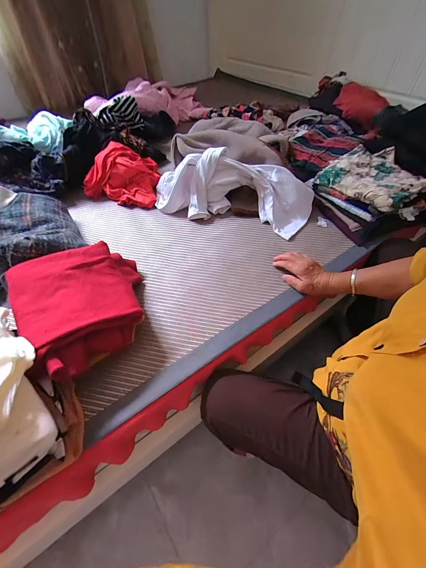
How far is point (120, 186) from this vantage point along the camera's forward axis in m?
0.775

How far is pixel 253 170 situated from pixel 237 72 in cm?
114.8

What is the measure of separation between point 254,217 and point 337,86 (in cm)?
65.3

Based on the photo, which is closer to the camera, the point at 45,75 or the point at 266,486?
the point at 266,486

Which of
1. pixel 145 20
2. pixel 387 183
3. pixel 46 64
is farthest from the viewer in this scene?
pixel 145 20

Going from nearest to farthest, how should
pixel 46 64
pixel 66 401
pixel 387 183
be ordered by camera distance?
pixel 66 401 → pixel 387 183 → pixel 46 64

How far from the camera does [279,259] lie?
58.0cm

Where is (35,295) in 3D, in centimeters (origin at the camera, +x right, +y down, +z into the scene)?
(-31.8, 2.0, 41.5)

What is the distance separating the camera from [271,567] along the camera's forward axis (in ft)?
1.787

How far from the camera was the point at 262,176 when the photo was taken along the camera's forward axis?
0.668m

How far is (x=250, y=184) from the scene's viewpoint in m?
0.698

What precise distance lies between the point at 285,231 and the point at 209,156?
29.8 cm

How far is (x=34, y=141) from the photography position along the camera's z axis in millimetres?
791

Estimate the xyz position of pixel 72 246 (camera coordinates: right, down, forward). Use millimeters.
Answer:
(-308, -81, 510)

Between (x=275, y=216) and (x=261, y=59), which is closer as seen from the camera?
(x=275, y=216)

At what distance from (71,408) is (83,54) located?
1.540 meters

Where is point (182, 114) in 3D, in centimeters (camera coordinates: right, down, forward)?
(-14.9, -83.0, 113.6)

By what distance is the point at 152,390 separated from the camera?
41.2 cm

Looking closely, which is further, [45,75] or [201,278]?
[45,75]

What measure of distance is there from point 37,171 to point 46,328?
64.0 centimetres

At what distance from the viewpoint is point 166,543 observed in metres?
0.593

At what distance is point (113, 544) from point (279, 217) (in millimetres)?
967

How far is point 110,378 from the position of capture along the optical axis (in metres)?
0.432
